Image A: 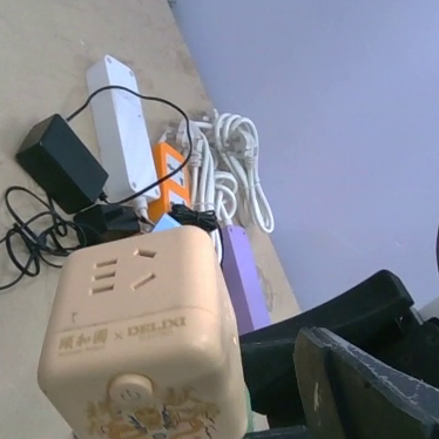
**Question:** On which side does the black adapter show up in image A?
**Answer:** Left

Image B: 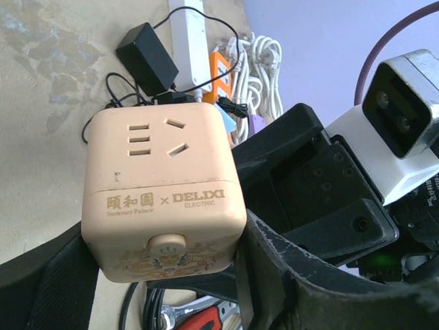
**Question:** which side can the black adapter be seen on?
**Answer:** Left

